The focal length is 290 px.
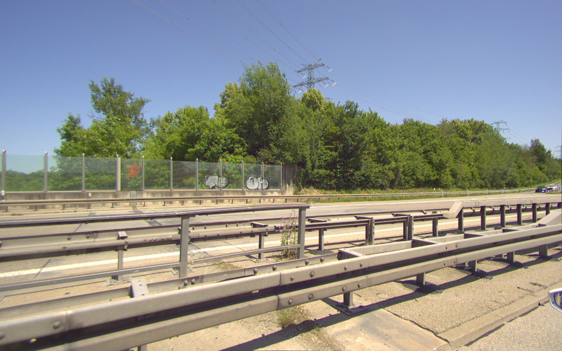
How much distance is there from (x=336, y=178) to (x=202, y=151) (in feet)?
53.3

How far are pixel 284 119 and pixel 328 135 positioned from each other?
7.58m

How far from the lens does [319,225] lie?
5556 mm

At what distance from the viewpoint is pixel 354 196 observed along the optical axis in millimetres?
31394

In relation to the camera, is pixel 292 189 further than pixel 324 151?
No

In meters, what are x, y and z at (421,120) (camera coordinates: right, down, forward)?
(24.96, -9.86, 52.16)

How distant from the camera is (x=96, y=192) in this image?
19.9 m

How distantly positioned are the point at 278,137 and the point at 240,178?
6024 mm

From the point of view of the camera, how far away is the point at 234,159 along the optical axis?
1105 inches

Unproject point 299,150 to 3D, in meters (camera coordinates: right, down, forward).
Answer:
(1.71, -2.79, 30.82)

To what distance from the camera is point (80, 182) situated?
19.5 metres

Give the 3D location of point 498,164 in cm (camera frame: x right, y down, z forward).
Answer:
(5119, -300, 6869)

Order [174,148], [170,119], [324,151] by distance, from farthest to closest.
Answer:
[170,119] > [324,151] > [174,148]

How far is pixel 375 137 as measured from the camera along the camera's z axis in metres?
40.3

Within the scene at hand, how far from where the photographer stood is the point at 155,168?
25.5 meters

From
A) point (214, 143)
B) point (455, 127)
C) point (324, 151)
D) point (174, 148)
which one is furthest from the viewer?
point (455, 127)

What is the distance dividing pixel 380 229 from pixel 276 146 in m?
21.2

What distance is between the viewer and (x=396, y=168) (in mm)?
42283

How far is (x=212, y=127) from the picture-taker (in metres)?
28.2

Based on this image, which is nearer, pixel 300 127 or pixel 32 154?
pixel 32 154

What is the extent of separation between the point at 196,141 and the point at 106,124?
286 inches

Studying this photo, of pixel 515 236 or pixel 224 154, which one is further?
pixel 224 154

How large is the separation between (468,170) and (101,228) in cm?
6917
